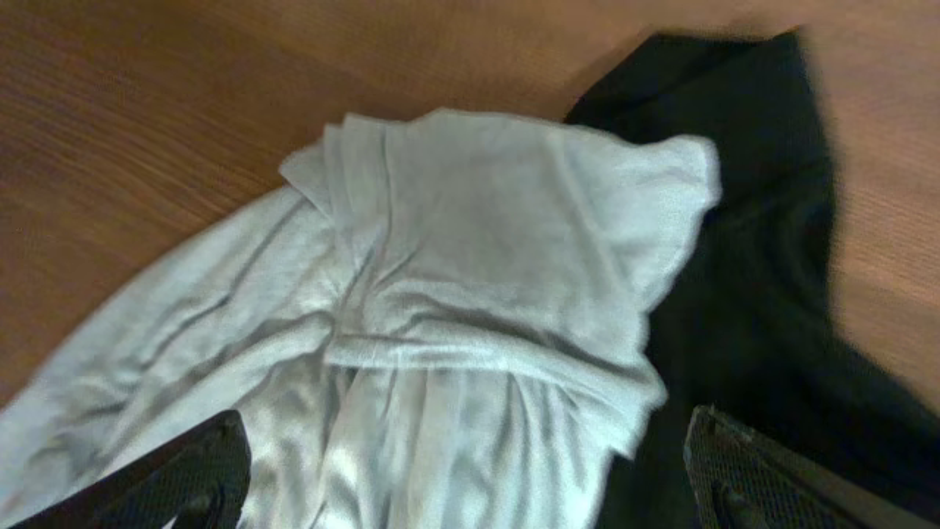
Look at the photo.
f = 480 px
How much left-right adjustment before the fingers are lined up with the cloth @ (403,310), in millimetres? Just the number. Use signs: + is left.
+24
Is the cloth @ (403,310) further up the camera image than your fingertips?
Yes.
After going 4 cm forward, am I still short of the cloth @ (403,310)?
Yes.
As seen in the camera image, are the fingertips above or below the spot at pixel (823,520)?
Above.
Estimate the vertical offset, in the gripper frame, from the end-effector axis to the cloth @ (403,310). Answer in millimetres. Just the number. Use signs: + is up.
-20
